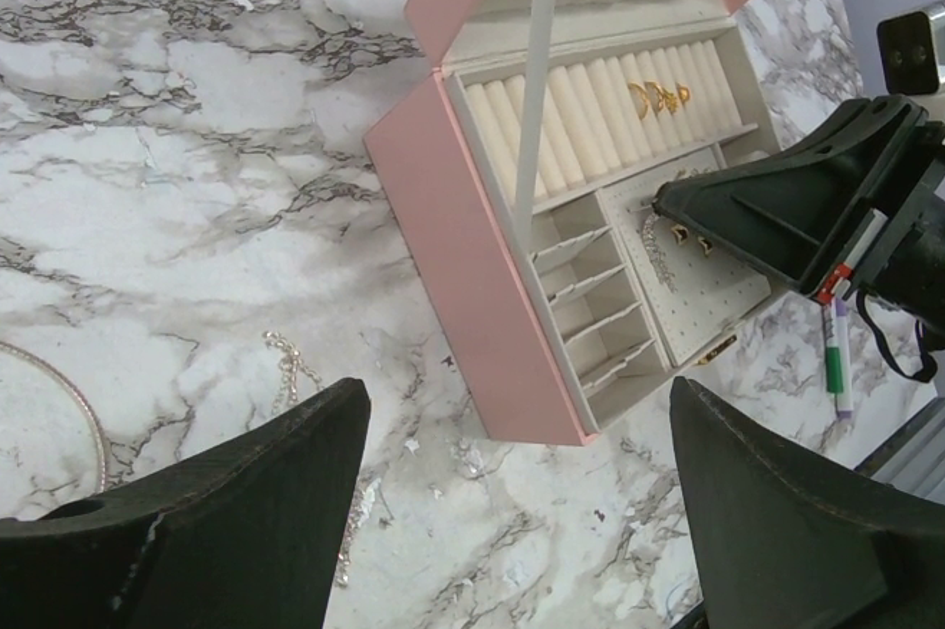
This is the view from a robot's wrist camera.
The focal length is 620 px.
end effector tip to the pink box at 552,349 distance	117 millimetres
remaining stroke from fingertips to the marble at 163,91	158 millimetres
the marble at 163,91 lateral offset from the fingertips	154 millimetres to the left
